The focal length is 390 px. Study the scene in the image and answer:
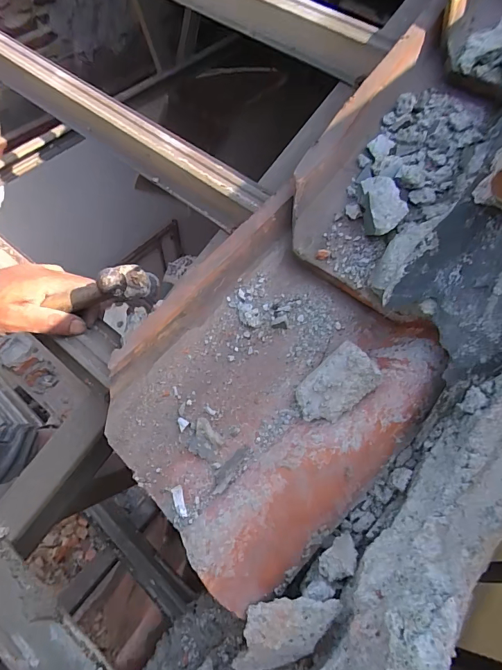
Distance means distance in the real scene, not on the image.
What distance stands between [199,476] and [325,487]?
0.101 m

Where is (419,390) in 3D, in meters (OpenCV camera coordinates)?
(0.118, 0.039, 0.271)

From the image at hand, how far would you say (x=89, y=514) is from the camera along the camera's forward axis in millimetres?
865

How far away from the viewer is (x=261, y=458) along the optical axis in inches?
11.77

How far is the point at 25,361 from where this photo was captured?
140.6 cm

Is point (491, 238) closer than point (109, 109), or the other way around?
point (491, 238)

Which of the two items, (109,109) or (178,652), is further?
(109,109)

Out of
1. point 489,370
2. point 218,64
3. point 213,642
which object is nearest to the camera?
point 489,370

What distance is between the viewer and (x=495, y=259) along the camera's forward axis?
261mm

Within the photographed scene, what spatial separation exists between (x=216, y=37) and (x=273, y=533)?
2.340 meters

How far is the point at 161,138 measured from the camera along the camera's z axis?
43.3 cm

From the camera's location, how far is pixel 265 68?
226.7 cm

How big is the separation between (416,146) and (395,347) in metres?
0.188

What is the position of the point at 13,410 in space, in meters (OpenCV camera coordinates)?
(-0.609, 0.195, 0.995)

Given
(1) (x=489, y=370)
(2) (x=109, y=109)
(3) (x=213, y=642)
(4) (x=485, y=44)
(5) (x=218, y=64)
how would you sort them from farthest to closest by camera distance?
(5) (x=218, y=64) > (2) (x=109, y=109) > (4) (x=485, y=44) > (3) (x=213, y=642) > (1) (x=489, y=370)

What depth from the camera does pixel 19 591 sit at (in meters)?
0.359

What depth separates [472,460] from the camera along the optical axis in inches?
9.08

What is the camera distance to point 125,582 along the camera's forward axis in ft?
3.248

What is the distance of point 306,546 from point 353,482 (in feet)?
0.177

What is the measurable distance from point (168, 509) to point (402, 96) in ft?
1.342

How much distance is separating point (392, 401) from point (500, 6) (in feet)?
1.324

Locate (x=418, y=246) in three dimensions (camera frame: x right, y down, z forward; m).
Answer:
(0.119, -0.063, 0.275)
